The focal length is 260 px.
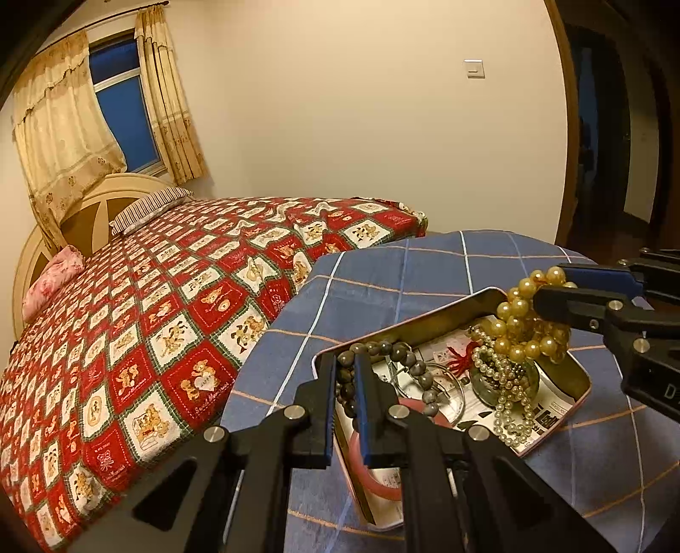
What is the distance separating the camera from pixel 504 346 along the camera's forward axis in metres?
0.13

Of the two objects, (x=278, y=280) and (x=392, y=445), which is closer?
(x=392, y=445)

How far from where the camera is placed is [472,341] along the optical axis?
0.788 ft

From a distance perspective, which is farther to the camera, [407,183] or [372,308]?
[407,183]

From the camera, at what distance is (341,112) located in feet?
4.20

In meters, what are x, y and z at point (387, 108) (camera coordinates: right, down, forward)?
(0.238, -0.979, 1.120)

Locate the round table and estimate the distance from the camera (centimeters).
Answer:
(382, 272), 34.6 centimeters

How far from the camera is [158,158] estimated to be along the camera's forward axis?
1492 millimetres

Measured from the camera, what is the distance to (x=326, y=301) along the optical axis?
319 millimetres

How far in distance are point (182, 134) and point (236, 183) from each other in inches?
28.63

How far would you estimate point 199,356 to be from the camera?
298 mm

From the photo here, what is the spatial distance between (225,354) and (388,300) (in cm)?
21.6

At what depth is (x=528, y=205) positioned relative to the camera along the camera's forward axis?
3.258 feet

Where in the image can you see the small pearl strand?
(510, 399)

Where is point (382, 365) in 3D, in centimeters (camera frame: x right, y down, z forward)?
(3.8, 6.9, 24.1)

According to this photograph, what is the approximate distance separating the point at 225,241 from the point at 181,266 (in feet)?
0.43

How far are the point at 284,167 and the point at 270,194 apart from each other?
357 mm

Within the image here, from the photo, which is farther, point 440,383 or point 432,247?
point 432,247

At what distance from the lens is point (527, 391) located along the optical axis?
16.4 cm
